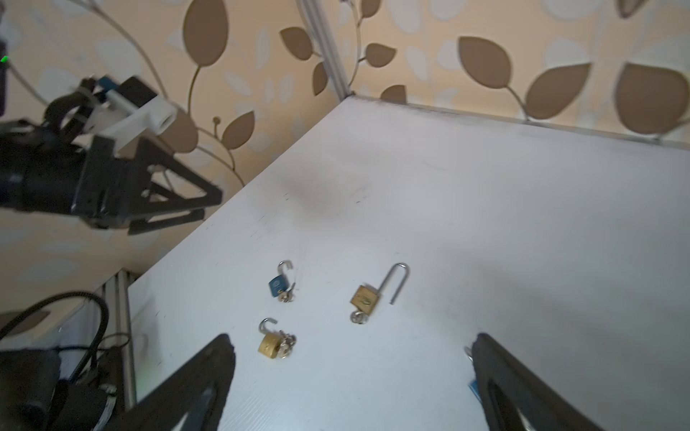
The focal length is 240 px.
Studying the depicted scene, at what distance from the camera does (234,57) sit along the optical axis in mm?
569

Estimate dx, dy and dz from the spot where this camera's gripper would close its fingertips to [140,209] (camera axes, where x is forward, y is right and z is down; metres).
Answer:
(0.108, -0.178, -0.051)

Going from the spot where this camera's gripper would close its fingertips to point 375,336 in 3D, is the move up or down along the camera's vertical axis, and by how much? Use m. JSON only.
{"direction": "down", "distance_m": 0.094}

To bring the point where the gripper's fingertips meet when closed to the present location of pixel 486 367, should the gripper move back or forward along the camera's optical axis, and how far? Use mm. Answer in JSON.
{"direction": "back", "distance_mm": 17}

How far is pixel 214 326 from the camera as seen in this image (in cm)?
38.5

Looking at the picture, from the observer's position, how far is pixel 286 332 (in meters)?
0.34

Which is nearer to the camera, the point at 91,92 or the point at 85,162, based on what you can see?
the point at 85,162

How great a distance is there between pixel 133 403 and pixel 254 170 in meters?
0.51

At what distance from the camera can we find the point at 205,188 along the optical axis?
9.77 inches

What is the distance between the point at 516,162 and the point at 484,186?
64mm

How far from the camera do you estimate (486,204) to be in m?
0.35

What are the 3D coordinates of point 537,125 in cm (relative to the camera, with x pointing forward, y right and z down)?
(42.8, 32.4, -14.0)

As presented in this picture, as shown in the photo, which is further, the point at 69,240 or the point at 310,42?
the point at 310,42

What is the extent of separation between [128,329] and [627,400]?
2.253 feet

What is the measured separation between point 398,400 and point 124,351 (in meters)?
0.47

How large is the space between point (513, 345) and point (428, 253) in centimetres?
13.0

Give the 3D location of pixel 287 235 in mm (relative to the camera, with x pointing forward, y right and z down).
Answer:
(454, -124, 45)

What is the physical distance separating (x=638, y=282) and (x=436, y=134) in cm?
34.5

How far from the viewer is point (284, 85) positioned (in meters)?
0.67

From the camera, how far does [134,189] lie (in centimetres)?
20.1

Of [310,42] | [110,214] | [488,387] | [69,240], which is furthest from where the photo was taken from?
[310,42]

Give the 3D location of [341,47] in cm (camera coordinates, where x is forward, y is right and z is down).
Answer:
(67.3, -3.6, -42.3)

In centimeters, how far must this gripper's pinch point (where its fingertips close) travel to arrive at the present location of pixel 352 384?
22.2

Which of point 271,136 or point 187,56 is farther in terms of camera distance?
point 271,136

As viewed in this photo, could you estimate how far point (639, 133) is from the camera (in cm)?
35.1

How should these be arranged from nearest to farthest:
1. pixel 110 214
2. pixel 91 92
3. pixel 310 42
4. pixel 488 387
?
1. pixel 488 387
2. pixel 110 214
3. pixel 91 92
4. pixel 310 42

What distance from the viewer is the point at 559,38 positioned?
1.136 ft
